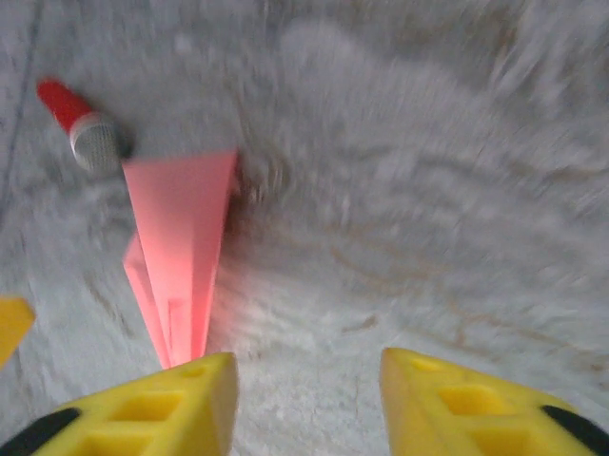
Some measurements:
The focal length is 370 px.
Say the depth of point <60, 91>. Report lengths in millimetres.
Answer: 440 millimetres.
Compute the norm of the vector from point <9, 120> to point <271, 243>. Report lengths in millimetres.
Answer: 644 millimetres.
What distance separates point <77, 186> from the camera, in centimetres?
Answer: 44.6 centimetres.
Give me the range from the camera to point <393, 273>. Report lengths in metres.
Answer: 0.201 metres.
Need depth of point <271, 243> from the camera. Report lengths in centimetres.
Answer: 25.4 centimetres.
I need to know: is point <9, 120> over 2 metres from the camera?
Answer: No.
